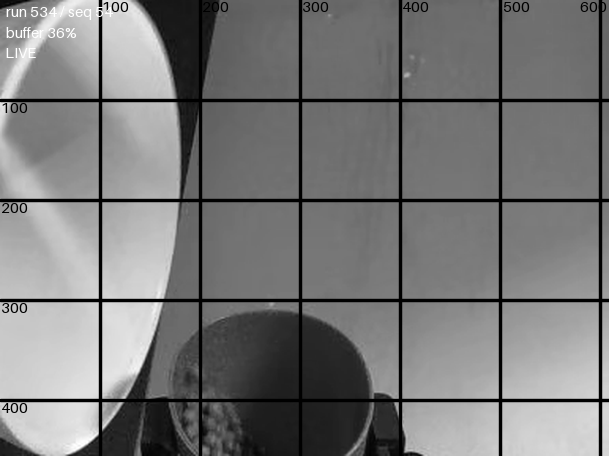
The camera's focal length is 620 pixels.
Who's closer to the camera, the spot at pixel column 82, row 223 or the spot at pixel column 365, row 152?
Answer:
spot at pixel column 82, row 223
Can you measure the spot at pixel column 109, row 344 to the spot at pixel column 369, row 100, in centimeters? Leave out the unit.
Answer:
65.5
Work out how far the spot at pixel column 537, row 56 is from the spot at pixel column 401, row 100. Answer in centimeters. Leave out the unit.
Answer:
17.9
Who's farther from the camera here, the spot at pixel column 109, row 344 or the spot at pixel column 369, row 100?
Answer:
spot at pixel column 369, row 100
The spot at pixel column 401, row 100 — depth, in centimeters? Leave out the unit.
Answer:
81.5
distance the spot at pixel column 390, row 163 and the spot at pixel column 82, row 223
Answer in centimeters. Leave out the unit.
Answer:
59.5
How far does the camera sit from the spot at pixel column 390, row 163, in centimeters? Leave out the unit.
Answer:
79.4
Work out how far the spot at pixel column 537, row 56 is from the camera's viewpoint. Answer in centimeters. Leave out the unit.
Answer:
81.8
